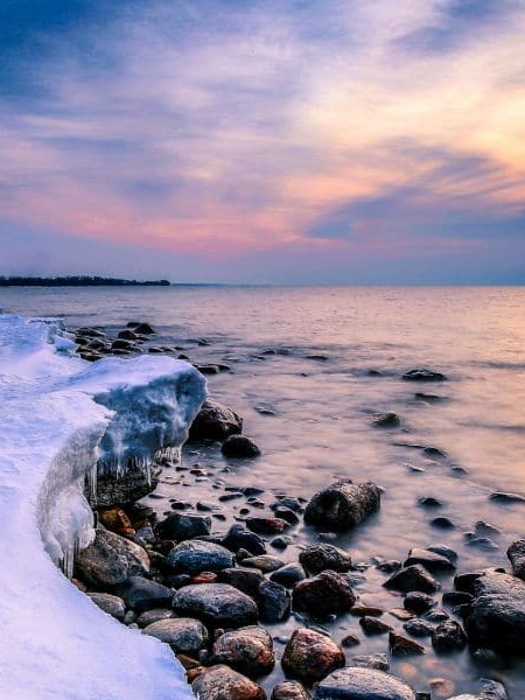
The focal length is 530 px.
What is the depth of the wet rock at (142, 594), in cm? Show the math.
Edges: (118, 594), (173, 594)
Actual size ≈ 38.2 cm
Size in pixels = 173 − 118 = 55 px
Distance from the camera = focal length × actual size ÷ size in pixels = 530 × 38.2 ÷ 55 = 368.1 cm
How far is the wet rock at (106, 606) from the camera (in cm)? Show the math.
Edges: (86, 593), (124, 617)
Actual size ≈ 29.5 cm
Size in pixels = √((124 − 86)² + (617 − 593)²) = 45 px
Distance from the camera = focal length × actual size ÷ size in pixels = 530 × 29.5 ÷ 45 = 347.4 cm
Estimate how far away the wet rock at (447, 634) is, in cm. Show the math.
Edges: (430, 636), (467, 637)
Actual size ≈ 24.1 cm
Size in pixels = √((467 − 430)² + (637 − 636)²) = 37 px
Distance from the camera = focal length × actual size ÷ size in pixels = 530 × 24.1 ÷ 37 = 345.2 cm
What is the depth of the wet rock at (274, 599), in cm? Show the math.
Edges: (268, 579), (268, 624)
Actual size ≈ 31.9 cm
Size in pixels = 624 − 579 = 45 px
Distance from the camera = focal length × actual size ÷ size in pixels = 530 × 31.9 ÷ 45 = 375.7 cm
